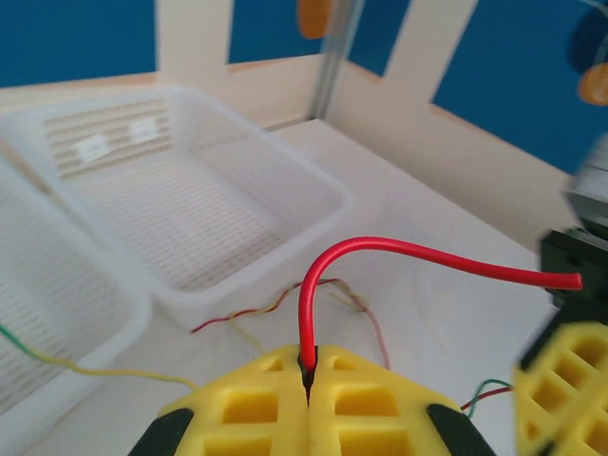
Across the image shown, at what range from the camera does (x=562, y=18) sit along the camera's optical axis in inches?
21.10

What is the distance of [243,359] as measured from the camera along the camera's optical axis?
0.369m

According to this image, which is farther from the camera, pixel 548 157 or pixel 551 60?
pixel 548 157

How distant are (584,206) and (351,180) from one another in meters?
0.552

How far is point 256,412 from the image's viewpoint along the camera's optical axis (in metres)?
0.073

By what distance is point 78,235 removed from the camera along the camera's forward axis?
308mm

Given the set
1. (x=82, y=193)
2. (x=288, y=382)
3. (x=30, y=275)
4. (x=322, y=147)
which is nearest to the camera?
(x=288, y=382)

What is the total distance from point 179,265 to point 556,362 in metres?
0.378

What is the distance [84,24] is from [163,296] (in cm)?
35.6

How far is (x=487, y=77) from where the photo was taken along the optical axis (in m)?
0.626

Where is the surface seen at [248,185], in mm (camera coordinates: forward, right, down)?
(535, -80, -60)

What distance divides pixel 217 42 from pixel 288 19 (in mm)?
157

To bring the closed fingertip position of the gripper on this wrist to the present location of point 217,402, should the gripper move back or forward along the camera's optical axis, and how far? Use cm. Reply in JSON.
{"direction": "back", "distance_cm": 2.8}

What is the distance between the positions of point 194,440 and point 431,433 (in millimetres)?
36

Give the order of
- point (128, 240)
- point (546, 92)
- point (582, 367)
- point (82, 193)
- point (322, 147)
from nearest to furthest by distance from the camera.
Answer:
1. point (582, 367)
2. point (128, 240)
3. point (82, 193)
4. point (546, 92)
5. point (322, 147)

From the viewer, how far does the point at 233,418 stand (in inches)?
2.70

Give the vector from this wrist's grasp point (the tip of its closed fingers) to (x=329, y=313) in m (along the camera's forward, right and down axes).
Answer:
(0.347, 0.027, 0.066)

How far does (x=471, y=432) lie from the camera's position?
0.185 feet

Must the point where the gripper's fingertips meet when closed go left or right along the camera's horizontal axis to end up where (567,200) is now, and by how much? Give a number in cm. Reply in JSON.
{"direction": "right", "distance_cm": 8.8}

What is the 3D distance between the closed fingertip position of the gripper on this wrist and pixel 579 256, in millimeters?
139

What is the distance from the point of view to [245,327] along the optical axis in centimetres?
40.1

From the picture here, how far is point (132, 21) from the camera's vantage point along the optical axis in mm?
467

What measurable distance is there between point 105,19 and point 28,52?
0.311 ft

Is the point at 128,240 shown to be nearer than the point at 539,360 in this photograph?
No

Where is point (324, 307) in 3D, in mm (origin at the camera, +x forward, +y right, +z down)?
(445, 24, 95)

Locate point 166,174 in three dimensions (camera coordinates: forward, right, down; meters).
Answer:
(0.553, -0.205, -0.079)
